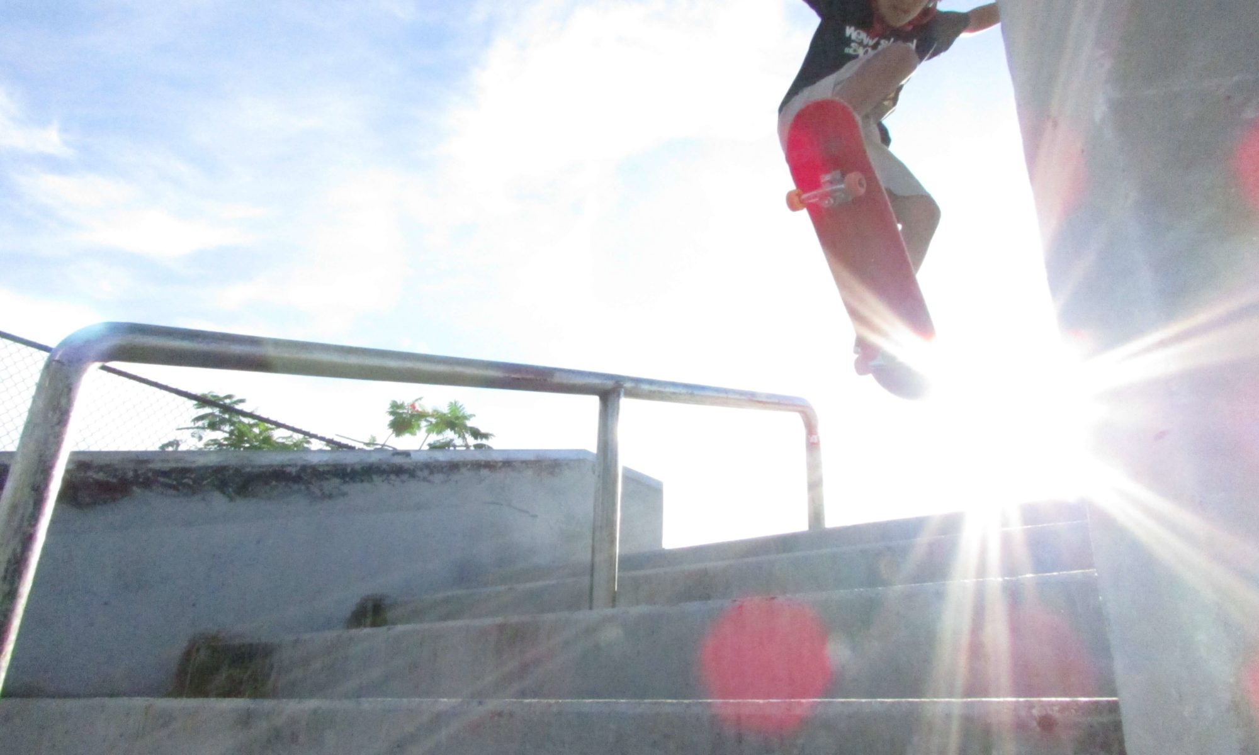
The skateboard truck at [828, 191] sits 2.8 m from the camera.
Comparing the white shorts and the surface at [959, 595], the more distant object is the white shorts.
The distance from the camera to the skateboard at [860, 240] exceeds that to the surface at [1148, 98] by 1.5 m.
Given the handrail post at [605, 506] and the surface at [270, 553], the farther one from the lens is the surface at [270, 553].
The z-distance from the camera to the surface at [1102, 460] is 1.3 m.
